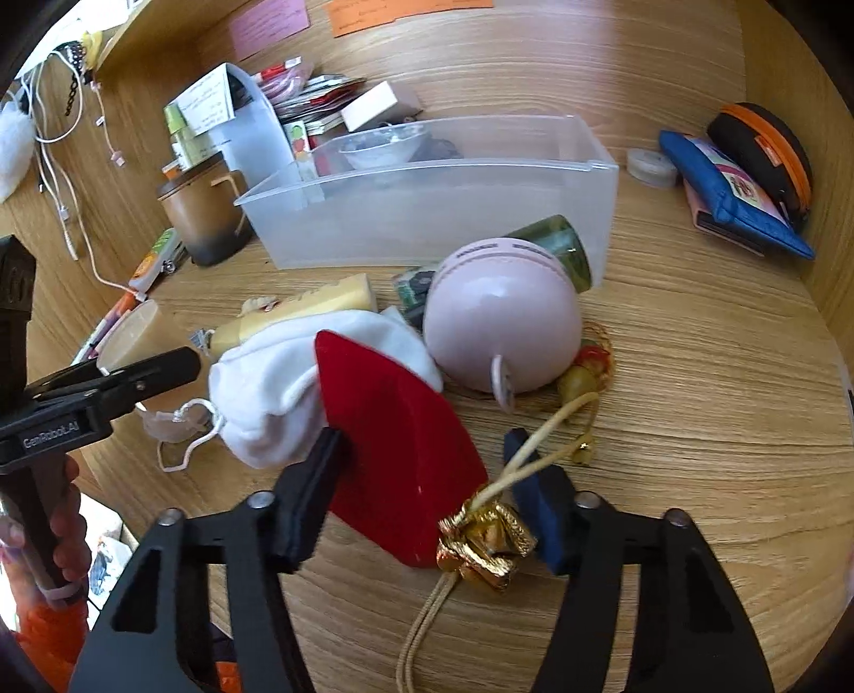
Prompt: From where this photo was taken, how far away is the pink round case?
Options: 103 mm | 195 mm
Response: 103 mm

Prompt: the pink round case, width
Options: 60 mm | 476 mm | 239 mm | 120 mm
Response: 60 mm

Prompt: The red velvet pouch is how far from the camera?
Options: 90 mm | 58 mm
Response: 90 mm

